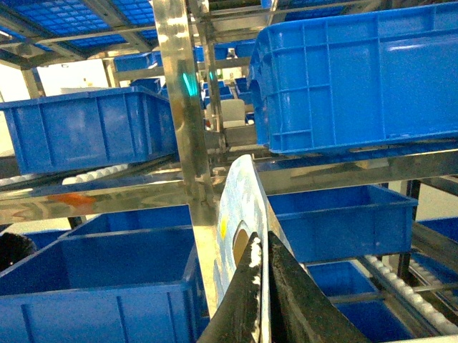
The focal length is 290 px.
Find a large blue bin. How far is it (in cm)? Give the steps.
Pixel: (119, 125)
Endpoints: (84, 92), (93, 167)
Apparent span = √((93 − 84)² + (167 − 92)²) = 76 px
Actual span ≈ 17.7 cm
Distance from the camera = focal length × actual span / apparent span = 290 × 17.7 / 76 = 67.5 cm
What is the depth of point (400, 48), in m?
0.362
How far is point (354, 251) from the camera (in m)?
0.941
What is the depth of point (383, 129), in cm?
37.9
